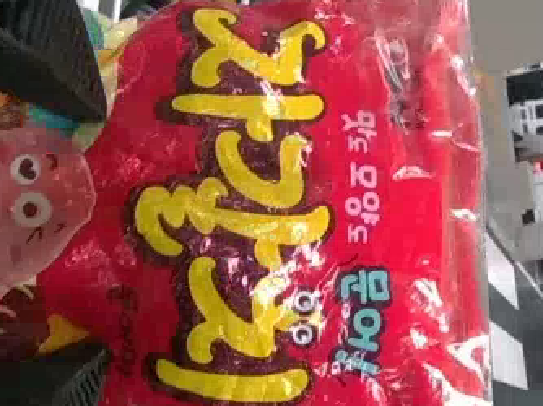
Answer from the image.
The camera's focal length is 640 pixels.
1. Which object, the spot at pixel column 312, row 375 or the spot at pixel column 39, row 148, has more distance to the camera?
spot at pixel column 39, row 148
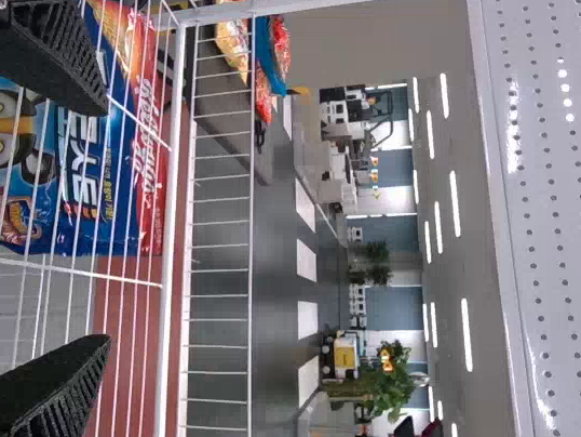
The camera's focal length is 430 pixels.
2. Which object, the spot at pixel column 570, row 183 or the spot at pixel column 31, row 69, has more distance to the camera?
spot at pixel column 570, row 183
